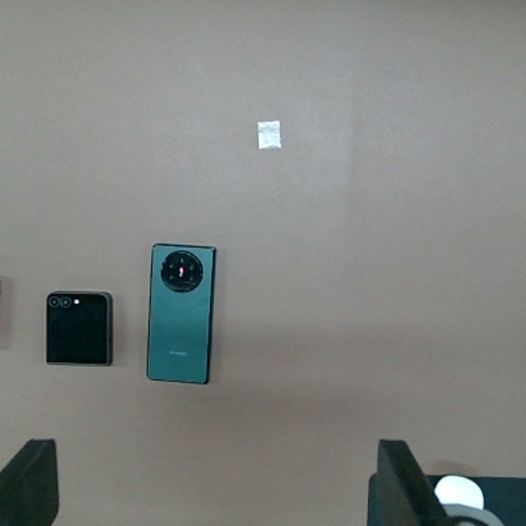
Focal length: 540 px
- Turn the picture a quarter turn clockwise: would the long dark-green phone at (182, 314) be above or below the small square black phone at (80, 329)?
- Below
- An arrow drawn on the photo from the small tag at (269, 134) to the small square black phone at (80, 329) points which way horizontally, right or left?
- Left
- Suppose the picture is mirrored left-to-right. Is the long dark-green phone at (182, 314) then to the left or right of the small tag at (269, 134)?
- Right
